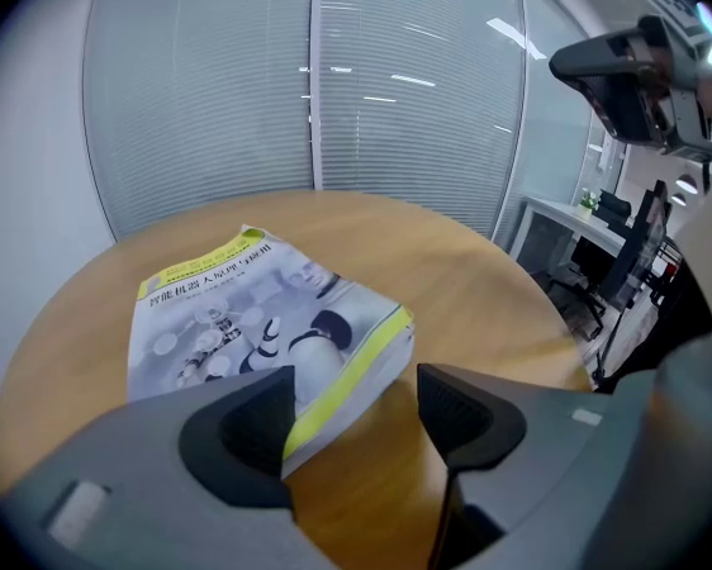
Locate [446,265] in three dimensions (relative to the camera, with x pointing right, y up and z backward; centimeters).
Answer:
(12.2, 2.6, -24.1)

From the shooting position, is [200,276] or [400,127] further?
[400,127]

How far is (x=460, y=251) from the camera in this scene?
0.276 metres

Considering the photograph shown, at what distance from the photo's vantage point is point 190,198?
0.606 m

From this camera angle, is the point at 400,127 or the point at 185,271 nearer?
the point at 185,271

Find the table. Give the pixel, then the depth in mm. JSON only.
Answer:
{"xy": [476, 270], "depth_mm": 233}

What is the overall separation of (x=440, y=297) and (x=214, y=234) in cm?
38.6

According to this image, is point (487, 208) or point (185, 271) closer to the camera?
point (185, 271)

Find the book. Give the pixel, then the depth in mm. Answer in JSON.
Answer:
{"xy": [261, 322], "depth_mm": 146}

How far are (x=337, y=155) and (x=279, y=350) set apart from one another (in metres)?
0.778

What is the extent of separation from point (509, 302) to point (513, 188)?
3.908 ft

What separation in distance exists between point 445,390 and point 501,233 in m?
1.393

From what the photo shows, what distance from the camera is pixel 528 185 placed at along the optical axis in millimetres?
867

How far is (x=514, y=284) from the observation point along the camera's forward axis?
8.14 inches

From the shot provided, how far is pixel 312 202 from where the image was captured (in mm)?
477

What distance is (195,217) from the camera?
1.311 feet

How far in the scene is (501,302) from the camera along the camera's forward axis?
0.597 ft

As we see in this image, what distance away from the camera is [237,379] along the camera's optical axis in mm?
65

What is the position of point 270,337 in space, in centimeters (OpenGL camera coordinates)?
(-6.4, -4.0, -13.5)
